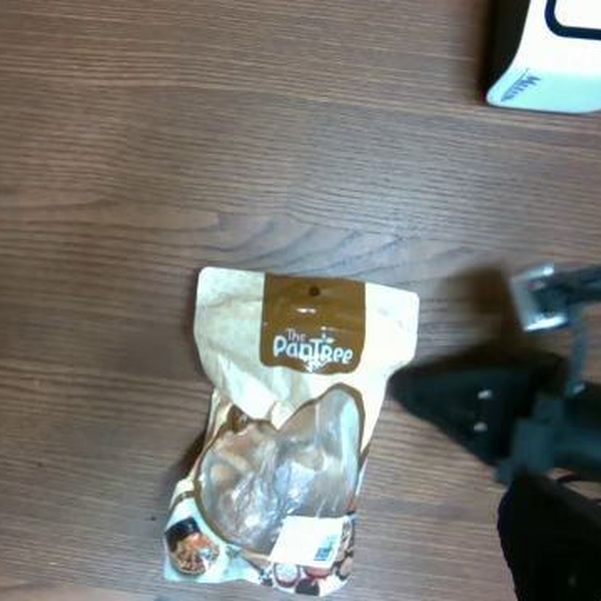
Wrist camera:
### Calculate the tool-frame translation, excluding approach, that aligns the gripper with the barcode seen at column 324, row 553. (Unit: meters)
0.062 right, 0.252 down

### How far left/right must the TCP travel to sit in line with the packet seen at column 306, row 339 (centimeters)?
4.7 right

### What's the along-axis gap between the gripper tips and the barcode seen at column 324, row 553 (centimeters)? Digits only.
19.1

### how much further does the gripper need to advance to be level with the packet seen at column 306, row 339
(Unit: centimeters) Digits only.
25.1

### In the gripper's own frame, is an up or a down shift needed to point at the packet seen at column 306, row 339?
down

